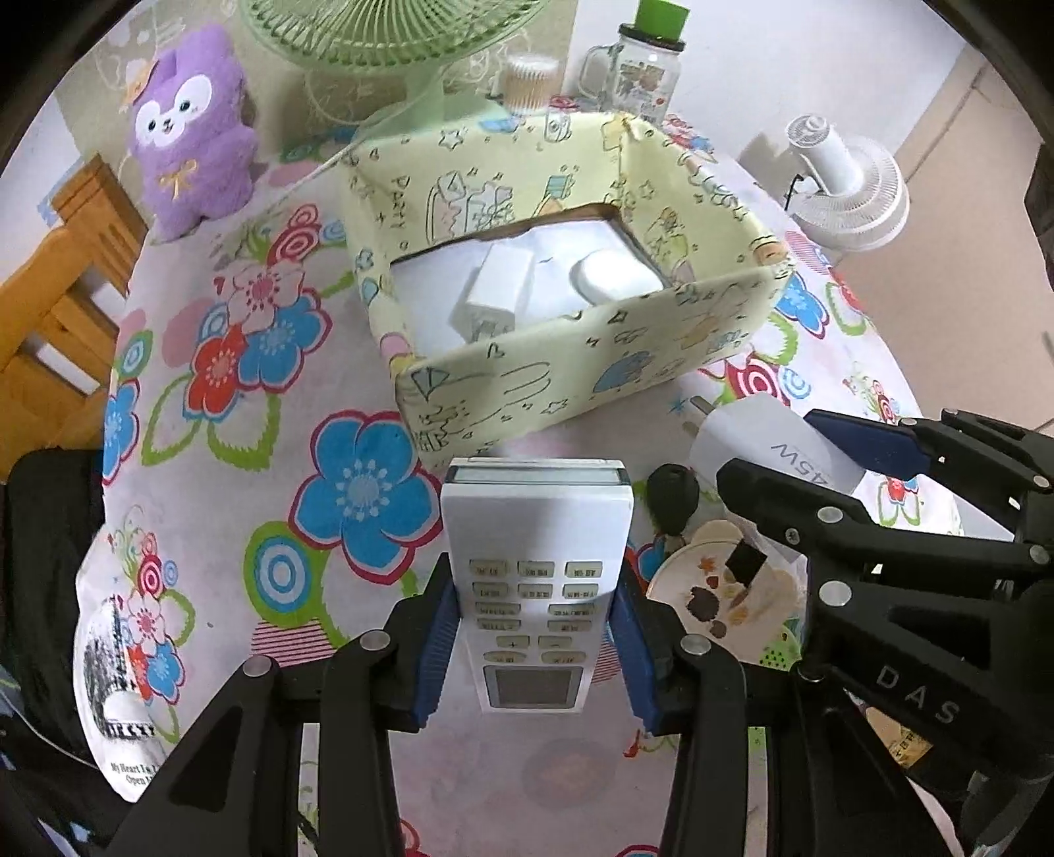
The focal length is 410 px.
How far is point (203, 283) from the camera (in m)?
0.23
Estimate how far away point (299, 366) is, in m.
0.22
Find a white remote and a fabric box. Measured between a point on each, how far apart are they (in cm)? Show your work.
White remote: pixel (535, 531), depth ≈ 9.2 cm
Fabric box: pixel (429, 188), depth ≈ 18.7 cm
Difference across the image ≈ 18.0 cm
Depth difference = 18.7 − 9.2 = 9.5 cm
Distance = √(difference across the image² + depth difference²) = √(18.0² + 9.5²) = 20.4 cm
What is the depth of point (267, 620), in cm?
17.1
